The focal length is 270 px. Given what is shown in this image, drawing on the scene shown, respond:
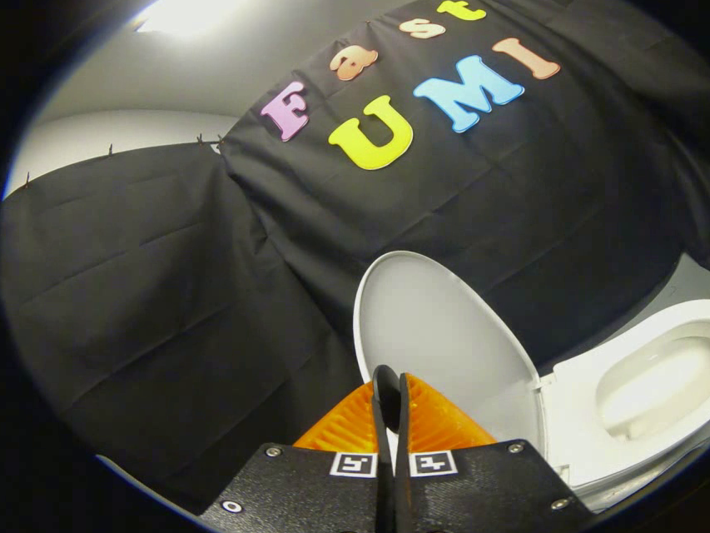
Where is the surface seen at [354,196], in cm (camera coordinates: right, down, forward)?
(-0.9, -29.9, 98.8)

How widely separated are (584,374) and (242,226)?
128.7 cm

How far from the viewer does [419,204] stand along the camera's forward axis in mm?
911

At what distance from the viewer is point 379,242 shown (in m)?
1.00

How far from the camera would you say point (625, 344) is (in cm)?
33.2

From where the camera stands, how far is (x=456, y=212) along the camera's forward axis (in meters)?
0.87

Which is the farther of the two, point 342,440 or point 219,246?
point 219,246

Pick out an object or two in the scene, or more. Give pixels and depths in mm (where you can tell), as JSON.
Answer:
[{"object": "toilet lid", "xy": [434, 331]}, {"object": "black cloth wall", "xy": [192, 289], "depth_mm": 841}]

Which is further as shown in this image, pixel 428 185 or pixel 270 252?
pixel 270 252

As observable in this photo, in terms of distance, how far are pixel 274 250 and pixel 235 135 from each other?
69.1 centimetres

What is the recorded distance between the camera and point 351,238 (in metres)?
1.03

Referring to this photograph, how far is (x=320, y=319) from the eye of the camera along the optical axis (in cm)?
114.1

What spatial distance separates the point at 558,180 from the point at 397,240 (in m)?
0.65

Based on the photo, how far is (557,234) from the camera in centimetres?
75.8

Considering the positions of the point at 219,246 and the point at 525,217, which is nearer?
the point at 525,217

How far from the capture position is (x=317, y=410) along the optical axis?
897 mm

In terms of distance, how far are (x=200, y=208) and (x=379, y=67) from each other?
0.96 meters

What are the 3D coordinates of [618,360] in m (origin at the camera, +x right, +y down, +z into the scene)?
(0.509, 0.222, 0.316)
